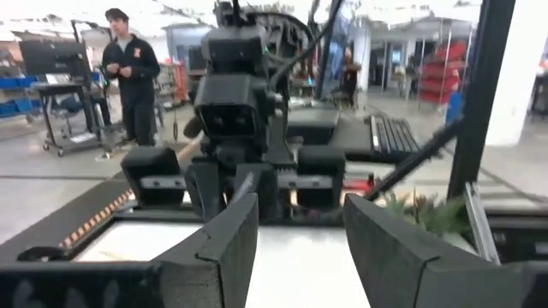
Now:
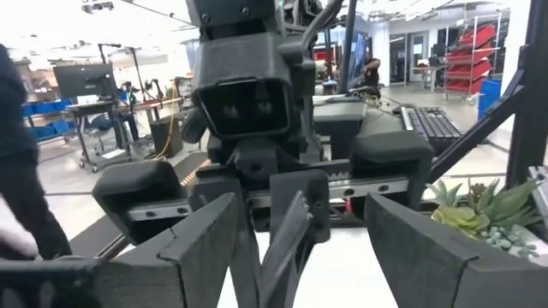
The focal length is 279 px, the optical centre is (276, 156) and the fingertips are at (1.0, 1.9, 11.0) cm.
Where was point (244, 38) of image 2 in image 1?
[232, 77]
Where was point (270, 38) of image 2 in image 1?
[248, 78]
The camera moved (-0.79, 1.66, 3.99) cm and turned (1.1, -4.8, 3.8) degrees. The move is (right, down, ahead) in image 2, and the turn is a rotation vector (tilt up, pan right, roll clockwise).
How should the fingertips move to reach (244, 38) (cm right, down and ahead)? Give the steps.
Match in image 1: (232, 77)
Lens distortion: small
With the camera's turn undone = (232, 77) rotated by (-1.1, 4.8, -3.8) degrees = (251, 86)
Disparity in y = 86 - 38 = 48 px
Pixels from centre = 86 - 156 = -70 px
Depth = (focal length * move down - pixels from centre * move ahead) / disparity = (279 * 1.66 - (-70) * 3.99) / 48 = (463.14 - (-279.3)) / 48 = 742.44 / 48 = 15.5 cm
Right of the camera = (x - centre x) * depth / focal length = (244 - 276) * 15.5 / 279 = -1.8 cm
Down from the camera = (y - centre y) * depth / focal length = (38 - 156) * 15.5 / 279 = -6.6 cm
Offset = (right, down, depth) - fingertips = (-1.8, -6.6, 15.5) - (1.0, 1.9, 11.0) = (-2.8, -8.5, 4.5) cm
Between the fingers? no
